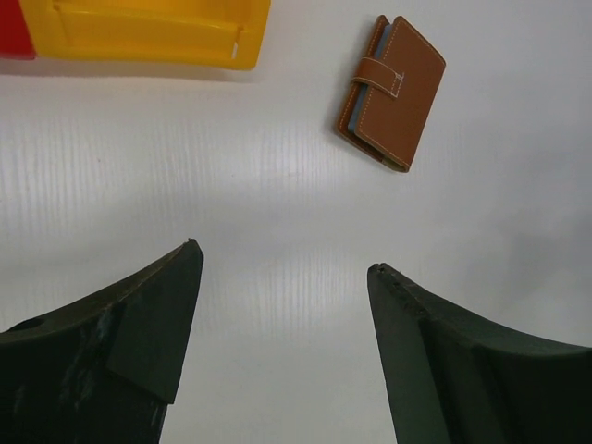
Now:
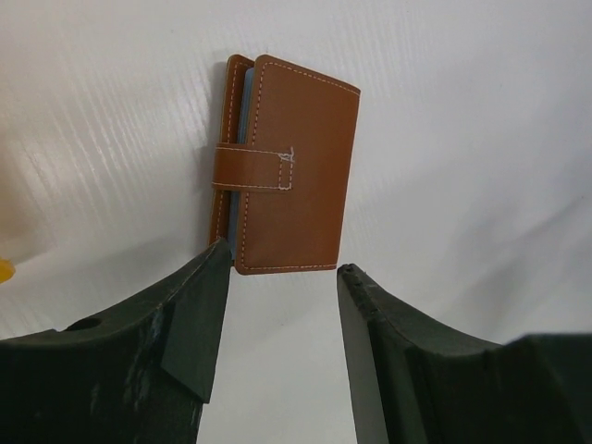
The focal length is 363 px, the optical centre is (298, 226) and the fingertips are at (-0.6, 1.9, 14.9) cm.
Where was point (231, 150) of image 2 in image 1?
[370, 60]
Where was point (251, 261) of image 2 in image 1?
[365, 129]
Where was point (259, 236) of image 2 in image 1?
[372, 117]
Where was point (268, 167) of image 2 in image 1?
[388, 78]
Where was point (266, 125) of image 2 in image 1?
[392, 54]
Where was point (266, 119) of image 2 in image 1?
[393, 51]
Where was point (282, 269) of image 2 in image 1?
[379, 147]
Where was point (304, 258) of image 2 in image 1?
[393, 145]
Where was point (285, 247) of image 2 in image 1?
[384, 133]
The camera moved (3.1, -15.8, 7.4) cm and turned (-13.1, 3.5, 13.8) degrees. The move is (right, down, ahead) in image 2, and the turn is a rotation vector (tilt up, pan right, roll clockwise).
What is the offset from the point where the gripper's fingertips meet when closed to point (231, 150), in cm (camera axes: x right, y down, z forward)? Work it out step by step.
Same point in image 1: (370, 60)
Lens distortion: small
Without the rotation = (370, 60) rotated by (13.1, -3.5, -13.8) degrees = (298, -64)
Parallax in y = -64 - 150 = -214 px
Pixels from centre = -64 - 226 = -290 px
Depth = (focal length * move down - pixels from centre * move ahead) / parallax = (363 * (-15.8) - (-290) * 7.4) / (-214) = (-5735.4 - (-2146)) / (-214) = -3589.4 / (-214) = 16.8 cm
Right of the camera = (x - centre x) * depth / focal length = (231 - 298) * 16.8 / 363 = -3.1 cm
Down from the camera = (y - centre y) * depth / focal length = (150 - 226) * 16.8 / 363 = -3.5 cm
Offset = (right, down, depth) - fingertips = (-3.1, -3.5, 16.8) - (-0.6, 1.9, 14.9) = (-2.5, -5.4, 1.9) cm
If I closed now, would that point be between the fingertips? no
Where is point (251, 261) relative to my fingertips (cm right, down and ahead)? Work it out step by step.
Same point in image 1: (365, 129)
Lens distortion: small
Without the rotation = (365, 129) rotated by (13.1, -3.5, -13.8) degrees = (310, 22)
Parallax in y = 22 - 261 = -239 px
Pixels from centre = 22 - 226 = -204 px
Depth = (focal length * move down - pixels from centre * move ahead) / parallax = (363 * (-15.8) - (-204) * 7.4) / (-239) = (-5735.4 - (-1509.6)) / (-239) = -4225.8 / (-239) = 17.7 cm
Right of the camera = (x - centre x) * depth / focal length = (251 - 298) * 17.7 / 363 = -2.3 cm
Down from the camera = (y - centre y) * depth / focal length = (261 - 226) * 17.7 / 363 = 1.7 cm
Offset = (right, down, depth) - fingertips = (-2.3, 1.7, 17.7) - (-0.6, 1.9, 14.9) = (-1.7, -0.2, 2.8) cm
If I closed now, would that point be between the fingertips? no
